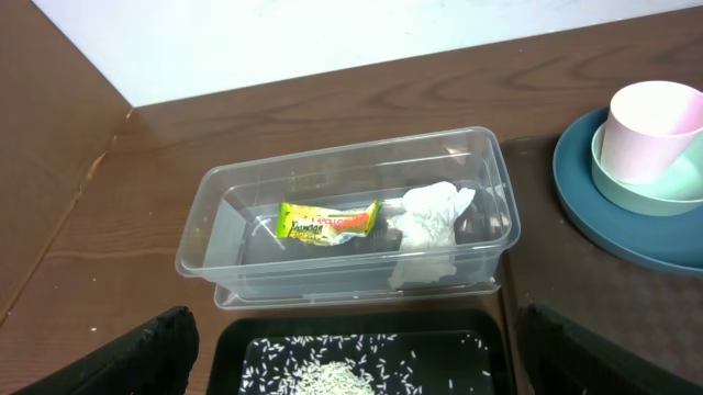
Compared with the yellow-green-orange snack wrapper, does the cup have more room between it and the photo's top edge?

no

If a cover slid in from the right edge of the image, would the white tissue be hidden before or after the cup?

after

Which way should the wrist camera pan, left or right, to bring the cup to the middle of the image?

right

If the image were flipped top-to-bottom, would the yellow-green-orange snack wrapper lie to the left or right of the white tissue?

left

